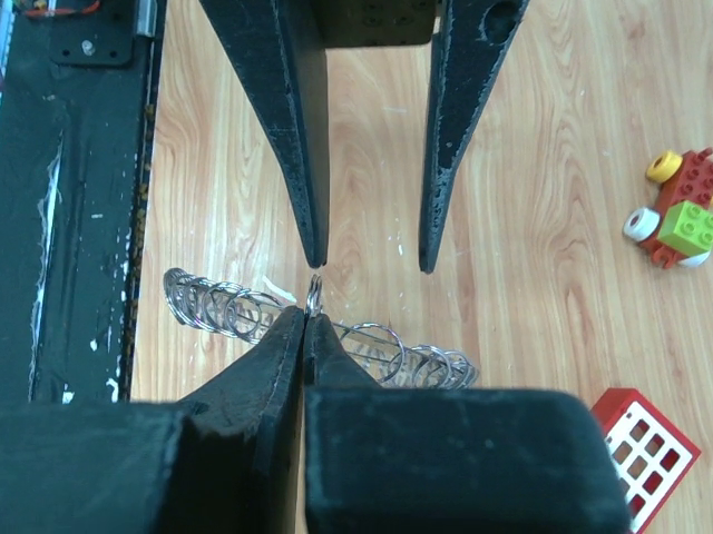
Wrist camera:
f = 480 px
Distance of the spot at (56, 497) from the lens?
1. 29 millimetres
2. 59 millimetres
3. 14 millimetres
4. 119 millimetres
1. 29 millimetres
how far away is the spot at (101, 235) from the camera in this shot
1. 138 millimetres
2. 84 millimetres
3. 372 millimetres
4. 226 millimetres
3. 372 millimetres
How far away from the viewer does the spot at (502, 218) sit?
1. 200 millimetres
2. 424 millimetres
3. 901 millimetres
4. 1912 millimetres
2. 424 millimetres
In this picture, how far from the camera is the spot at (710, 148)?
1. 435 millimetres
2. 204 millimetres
1. 435 millimetres
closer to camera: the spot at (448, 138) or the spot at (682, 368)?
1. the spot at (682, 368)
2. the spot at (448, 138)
2. the spot at (448, 138)
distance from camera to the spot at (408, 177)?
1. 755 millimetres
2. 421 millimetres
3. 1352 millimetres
2. 421 millimetres
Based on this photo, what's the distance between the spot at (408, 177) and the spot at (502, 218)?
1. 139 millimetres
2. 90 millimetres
2. 90 millimetres
